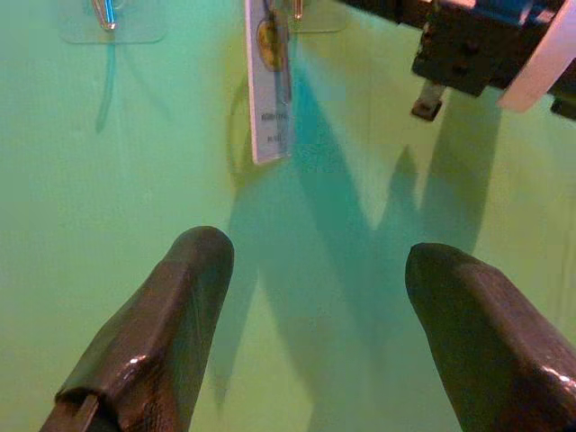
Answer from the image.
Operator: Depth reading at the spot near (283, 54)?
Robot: Around 16.9cm
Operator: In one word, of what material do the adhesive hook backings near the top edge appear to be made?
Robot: Plastic
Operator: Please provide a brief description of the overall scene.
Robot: Two dark, glossy gripper fingers extend from the bottom of the view towards a plain greenish surface. Clear hooks are attached near the top, where a pale tag hangs, and a dark object with a white strip occupies the upper right. Several bluish shadows fall across the surface.
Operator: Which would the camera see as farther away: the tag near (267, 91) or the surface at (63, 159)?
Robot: The surface at (63, 159)
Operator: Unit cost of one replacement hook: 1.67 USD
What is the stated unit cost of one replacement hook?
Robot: 1.67 USD
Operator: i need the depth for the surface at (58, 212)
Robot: Around 20.1cm
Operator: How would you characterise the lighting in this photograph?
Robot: Coloured, with multiple shadows
